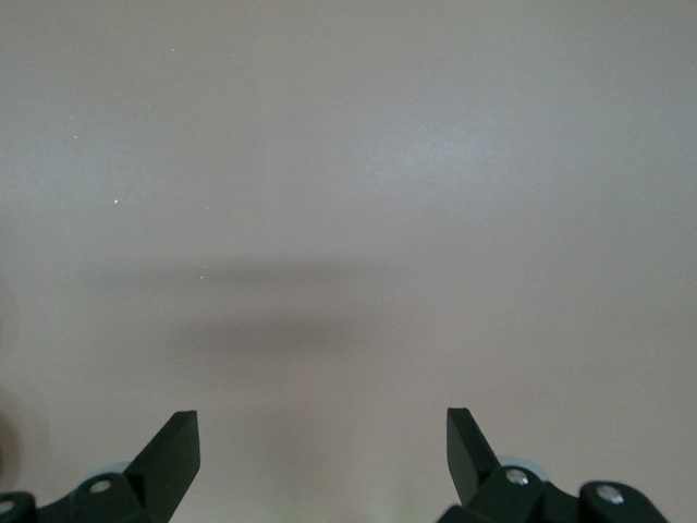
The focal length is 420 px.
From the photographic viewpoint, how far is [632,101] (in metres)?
0.543

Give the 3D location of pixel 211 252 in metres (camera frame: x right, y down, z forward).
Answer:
(-0.198, -0.016, 0.598)

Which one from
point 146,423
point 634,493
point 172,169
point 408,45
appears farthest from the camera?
point 146,423

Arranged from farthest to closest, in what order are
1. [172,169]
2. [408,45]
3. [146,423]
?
1. [146,423]
2. [172,169]
3. [408,45]

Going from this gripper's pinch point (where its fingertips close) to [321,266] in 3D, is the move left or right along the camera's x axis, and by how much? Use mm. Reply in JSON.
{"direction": "left", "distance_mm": 31}

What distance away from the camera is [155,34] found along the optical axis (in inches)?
21.97

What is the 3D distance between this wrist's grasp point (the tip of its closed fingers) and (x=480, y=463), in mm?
68

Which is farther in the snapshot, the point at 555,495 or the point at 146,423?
the point at 146,423

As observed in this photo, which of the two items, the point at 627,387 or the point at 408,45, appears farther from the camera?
the point at 627,387

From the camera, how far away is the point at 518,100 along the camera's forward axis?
21.61 inches

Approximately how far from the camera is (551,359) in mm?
597

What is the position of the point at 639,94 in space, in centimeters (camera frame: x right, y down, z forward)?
(37.4, -21.9, 54.1)

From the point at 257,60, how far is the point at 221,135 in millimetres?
110

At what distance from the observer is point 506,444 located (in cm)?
61.9

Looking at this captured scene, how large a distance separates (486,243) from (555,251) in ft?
0.315

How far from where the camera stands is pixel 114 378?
633mm

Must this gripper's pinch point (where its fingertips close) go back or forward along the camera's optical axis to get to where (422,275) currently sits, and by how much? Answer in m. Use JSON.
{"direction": "forward", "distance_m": 0.425}

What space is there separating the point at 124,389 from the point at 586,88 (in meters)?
0.778

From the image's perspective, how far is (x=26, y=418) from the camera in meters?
0.650

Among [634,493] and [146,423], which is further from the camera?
[146,423]

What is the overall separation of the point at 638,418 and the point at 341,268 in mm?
482

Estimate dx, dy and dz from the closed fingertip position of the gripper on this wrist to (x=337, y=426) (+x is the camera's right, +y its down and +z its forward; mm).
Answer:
(-10, 184, 464)

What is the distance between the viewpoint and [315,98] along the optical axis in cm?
56.1

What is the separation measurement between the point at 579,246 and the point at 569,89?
207 mm

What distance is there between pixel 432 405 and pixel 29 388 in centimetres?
61.5

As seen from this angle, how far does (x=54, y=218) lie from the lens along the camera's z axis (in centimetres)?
60.1

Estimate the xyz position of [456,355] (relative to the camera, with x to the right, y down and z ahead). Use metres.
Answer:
(0.151, 0.133, 0.603)
